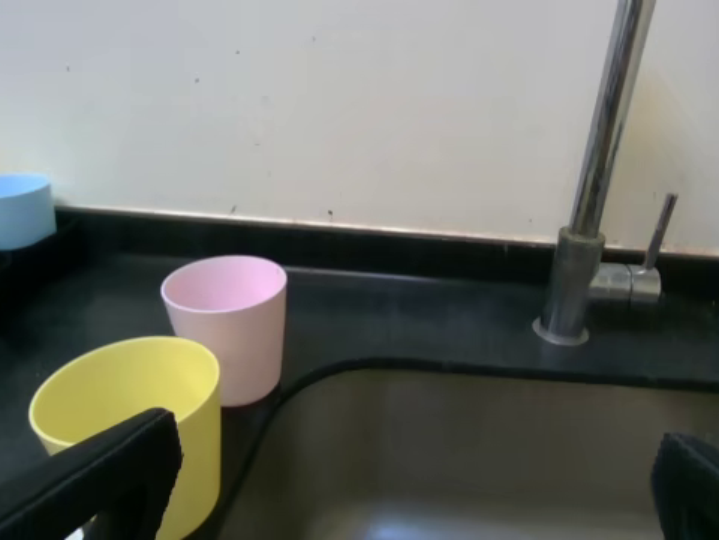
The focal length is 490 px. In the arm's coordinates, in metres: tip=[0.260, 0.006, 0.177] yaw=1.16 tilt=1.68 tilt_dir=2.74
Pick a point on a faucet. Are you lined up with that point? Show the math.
Faucet: at (596, 179)
Where the gripper would land if lowered vertically: below the picture
Gap right in the picture ≈ 0.117 m
Gap up in the picture ≈ 0.310 m
Picture right, in the arm's axes = (cos(yaw), sin(yaw)) = (cos(1.16), sin(1.16)) = (0.399, 0.917)
Picture up, in the arm's axes = (-sin(yaw), cos(yaw)) = (-0.917, 0.399)
Move = gap right × picture right + gap up × picture up = 0.117 × (0.399, 0.917) + 0.310 × (-0.917, 0.399) = (-0.238, 0.231) m
Target = tip + move = (0.260, 0.006) + (-0.238, 0.231) = (0.022, 0.237) m
Length of the move = √((-0.238)² + 0.231²) = 0.332 m
Lined up (within 0.02 m)? 0.332 ≥ 0.02, so no
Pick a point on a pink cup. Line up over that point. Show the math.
Pink cup: at (226, 324)
Where the gripper would land if lowered vertically: below the picture
Gap right in the picture ≈ -0.128 m
Gap up in the picture ≈ 0.167 m
Picture right, in the arm's axes = (cos(yaw), sin(yaw)) = (cos(1.16), sin(1.16)) = (0.399, 0.917)
Picture up, in the arm's axes = (-sin(yaw), cos(yaw)) = (-0.917, 0.399)
Move = gap right × picture right + gap up × picture up = -0.128 × (0.399, 0.917) + 0.167 × (-0.917, 0.399) = (-0.204, -0.051) m
Target = tip + move = (0.260, 0.006) + (-0.204, -0.051) = (0.056, -0.045) m
Length of the move = √((-0.204)² + (-0.051)²) = 0.210 m
Lined up to begin with (within 0.02 m)? 0.210 ≥ 0.02, so no
